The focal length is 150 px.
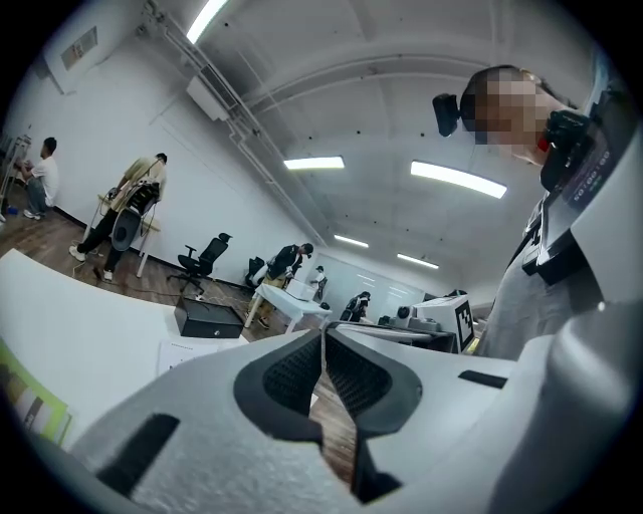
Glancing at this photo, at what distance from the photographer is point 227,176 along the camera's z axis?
284.1 cm

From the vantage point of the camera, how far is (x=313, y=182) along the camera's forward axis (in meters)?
4.135

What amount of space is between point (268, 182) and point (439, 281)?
575.1 cm

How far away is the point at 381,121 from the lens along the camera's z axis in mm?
1832

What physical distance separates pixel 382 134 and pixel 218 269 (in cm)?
441.0

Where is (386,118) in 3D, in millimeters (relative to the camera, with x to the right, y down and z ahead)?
(988, -2070, 1747)

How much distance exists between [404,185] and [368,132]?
1348mm

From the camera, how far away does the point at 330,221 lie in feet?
19.042

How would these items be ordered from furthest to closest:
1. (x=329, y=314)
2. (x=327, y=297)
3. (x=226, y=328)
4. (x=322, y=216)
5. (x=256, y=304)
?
1. (x=327, y=297)
2. (x=322, y=216)
3. (x=329, y=314)
4. (x=256, y=304)
5. (x=226, y=328)

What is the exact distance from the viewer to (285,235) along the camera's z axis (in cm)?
487.2

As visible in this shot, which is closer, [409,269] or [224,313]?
[224,313]

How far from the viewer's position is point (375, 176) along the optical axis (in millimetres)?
2993

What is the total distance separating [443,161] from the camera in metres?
1.870

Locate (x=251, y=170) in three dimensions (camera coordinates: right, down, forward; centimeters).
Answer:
(-171.6, -208.3, 327.3)

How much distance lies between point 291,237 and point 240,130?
3481 millimetres

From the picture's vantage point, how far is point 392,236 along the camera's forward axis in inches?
185.54

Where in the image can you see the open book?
(186, 353)

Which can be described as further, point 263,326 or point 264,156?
point 264,156
